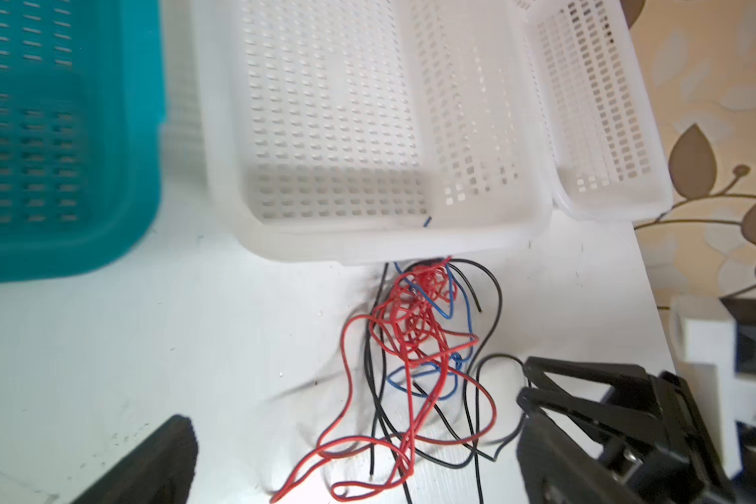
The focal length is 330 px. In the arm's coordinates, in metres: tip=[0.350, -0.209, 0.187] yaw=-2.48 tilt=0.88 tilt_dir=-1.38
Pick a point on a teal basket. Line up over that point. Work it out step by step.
Teal basket: pixel (22, 65)
Where the gripper would land: (239, 387)
Error right in the image ≈ -0.152 m
Error up in the image ≈ 0.184 m
Image right, in the arm's axes = (cos(yaw), sin(yaw)) = (cos(-2.48), sin(-2.48)) = (-0.789, -0.614)
Image up, in the arm's axes = (-sin(yaw), cos(yaw)) = (0.614, -0.789)
Move = error right · image right + error up · image up = -0.152 · (-0.789, -0.614) + 0.184 · (0.614, -0.789) = (0.233, -0.052) m
Goal = tip + move = (0.350, -0.209) + (0.233, -0.052) = (0.583, -0.261) m
Length of the move = √(0.233² + (-0.052)²) = 0.239 m
Lined up already (within 0.02 m)? 0.239 ≥ 0.02, so no
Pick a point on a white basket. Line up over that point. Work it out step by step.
White basket: pixel (401, 74)
Where the gripper would land: (239, 387)
Error right in the image ≈ 0.135 m
Error up in the image ≈ 0.294 m
Image right, in the arm's axes = (cos(yaw), sin(yaw)) = (cos(-2.48), sin(-2.48)) = (-0.789, -0.614)
Image up, in the arm's axes = (-sin(yaw), cos(yaw)) = (0.614, -0.789)
Move = error right · image right + error up · image up = 0.135 · (-0.789, -0.614) + 0.294 · (0.614, -0.789) = (0.074, -0.315) m
Goal = tip + move = (0.350, -0.209) + (0.074, -0.315) = (0.424, -0.524) m
Length of the move = √(0.074² + (-0.315)²) = 0.324 m
Lined up already (within 0.02 m)? 0.324 ≥ 0.02, so no
